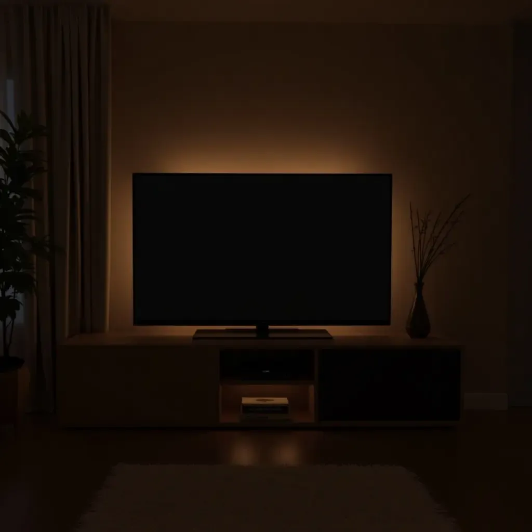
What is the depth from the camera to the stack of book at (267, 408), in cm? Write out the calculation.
Edges: (240, 408), (289, 408)
Physical size parallel to the image plane ≈ 28.4 cm
Size in the image = 289 - 240 = 49 px
Focal length ≈ 660 px
Depth = focal length × physical size / size in the image = 660 × 28.4 / 49 = 382.5 cm
